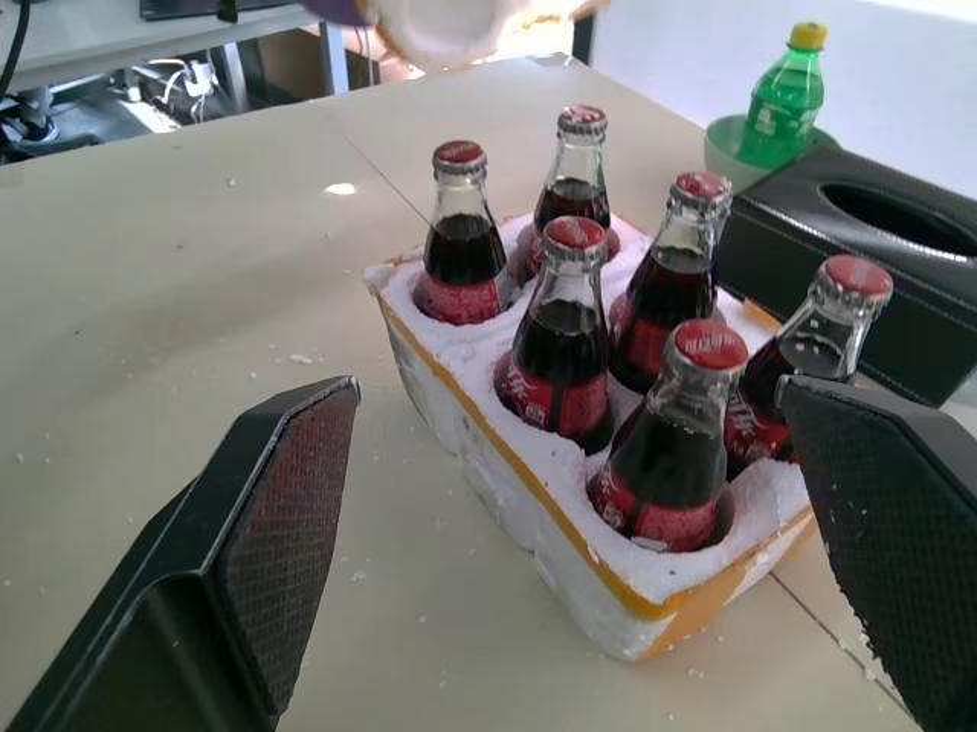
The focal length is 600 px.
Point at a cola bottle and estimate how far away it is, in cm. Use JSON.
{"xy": [551, 380], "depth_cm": 26.9}
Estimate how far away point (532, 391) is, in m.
0.28
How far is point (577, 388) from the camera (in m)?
0.27
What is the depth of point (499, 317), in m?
0.33
